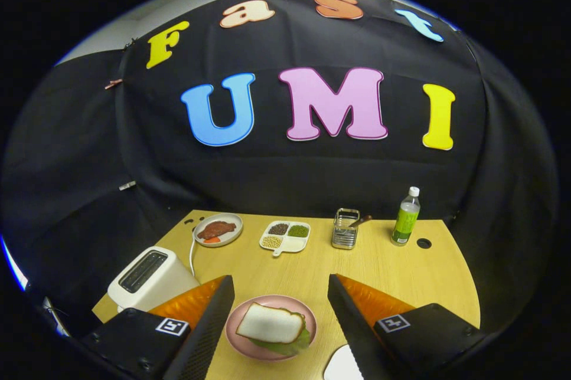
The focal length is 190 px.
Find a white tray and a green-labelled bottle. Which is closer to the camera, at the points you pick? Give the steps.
White tray: at (291, 243), depth ~ 60.6 cm
Green-labelled bottle: at (410, 203), depth ~ 46.3 cm
Comparison: 46.3 < 60.6
Closer: green-labelled bottle
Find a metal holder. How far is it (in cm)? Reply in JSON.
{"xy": [346, 215], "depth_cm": 59.9}
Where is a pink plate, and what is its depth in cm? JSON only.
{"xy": [276, 301], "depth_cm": 39.2}
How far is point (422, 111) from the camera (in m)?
0.463
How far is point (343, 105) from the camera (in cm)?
53.0
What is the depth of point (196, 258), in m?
0.592
